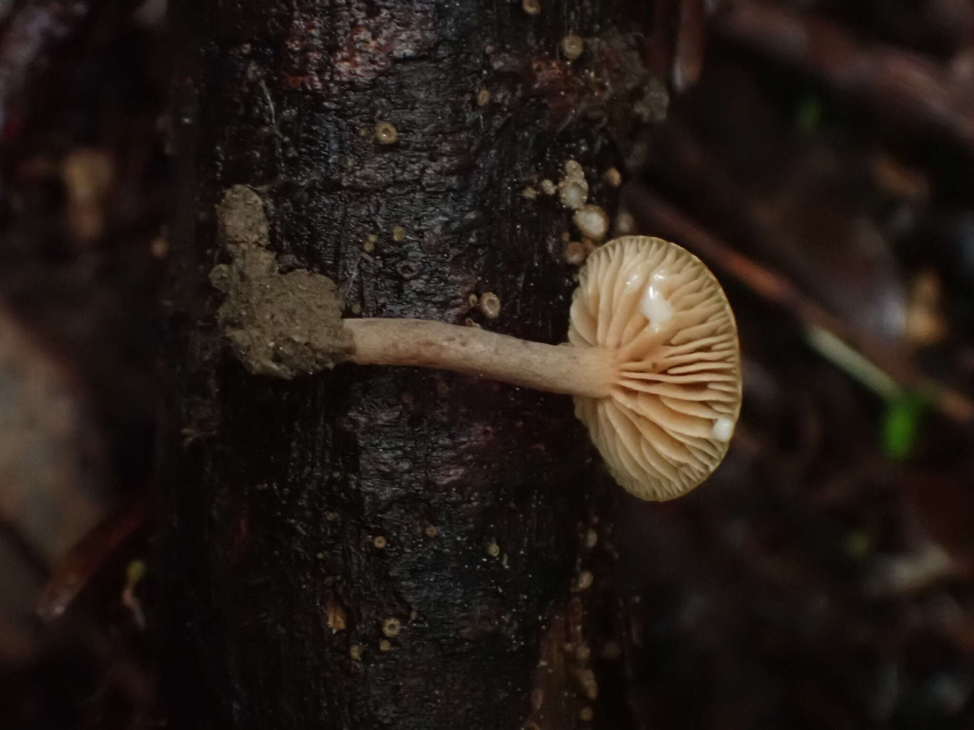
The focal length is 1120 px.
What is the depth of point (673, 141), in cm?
15.2
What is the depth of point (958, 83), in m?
0.154
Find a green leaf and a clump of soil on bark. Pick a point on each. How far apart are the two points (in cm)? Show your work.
Green leaf: pixel (903, 423), depth ~ 15.6 cm
Clump of soil on bark: pixel (274, 298), depth ~ 8.7 cm
Gap in the image plane ~ 7.6 cm
Depth gap = 15.6 - 8.7 = 6.9 cm
Total distance = sqrt(gap in the image plane**2 + depth gap**2) = sqrt(7.6**2 + 6.9**2) = 10.3 cm
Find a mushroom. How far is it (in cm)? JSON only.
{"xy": [608, 353], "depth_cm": 9.1}
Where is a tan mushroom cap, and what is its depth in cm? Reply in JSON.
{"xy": [657, 364], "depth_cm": 9.0}
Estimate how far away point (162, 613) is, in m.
0.097
